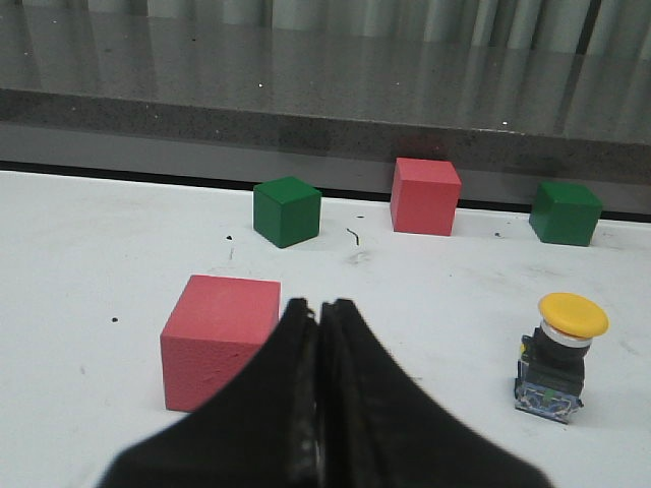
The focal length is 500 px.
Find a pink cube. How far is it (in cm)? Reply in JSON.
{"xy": [425, 190], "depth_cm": 49.5}
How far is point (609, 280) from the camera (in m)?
0.468
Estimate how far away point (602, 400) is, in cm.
33.6
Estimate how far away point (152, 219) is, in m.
0.509
